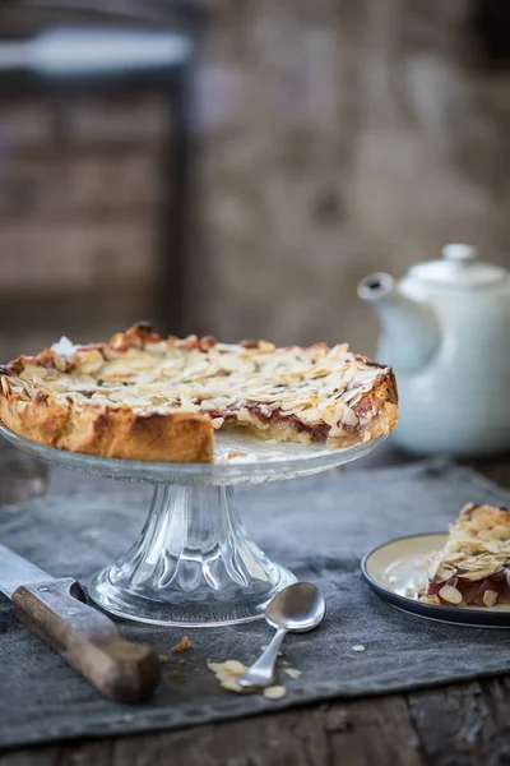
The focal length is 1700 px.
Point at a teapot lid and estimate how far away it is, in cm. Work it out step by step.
Position in the image: (459, 270)
Edges: (411, 267), (506, 272)
Span in the image = √((506 − 411)² + (272 − 267)²) = 95 px
Real span ≈ 7.8 cm
Depth = focal length × real span ÷ span in the image = 1700 × 7.8 ÷ 95 = 139.6 cm
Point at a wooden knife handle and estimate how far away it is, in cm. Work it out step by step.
Position in the image: (87, 640)
Edges: (22, 585), (152, 692)
Span in the image = √((152 − 22)² + (692 − 585)²) = 168 px
Real span ≈ 9.2 cm
Depth = focal length × real span ÷ span in the image = 1700 × 9.2 ÷ 168 = 93.1 cm
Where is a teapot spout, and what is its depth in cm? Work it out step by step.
Position in the image: (402, 324)
Edges: (374, 273), (423, 365)
Span in the image = √((423 − 374)² + (365 − 273)²) = 104 px
Real span ≈ 8.3 cm
Depth = focal length × real span ÷ span in the image = 1700 × 8.3 ÷ 104 = 135.7 cm
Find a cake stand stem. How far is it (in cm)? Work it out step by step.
Position in the image: (191, 563)
Edges: (92, 581), (291, 573)
Span in the image = √((291 − 92)² + (581 − 573)²) = 199 px
Real span ≈ 12.5 cm
Depth = focal length × real span ÷ span in the image = 1700 × 12.5 ÷ 199 = 106.8 cm
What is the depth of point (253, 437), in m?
1.058
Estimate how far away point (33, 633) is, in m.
0.995
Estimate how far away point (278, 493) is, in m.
1.292
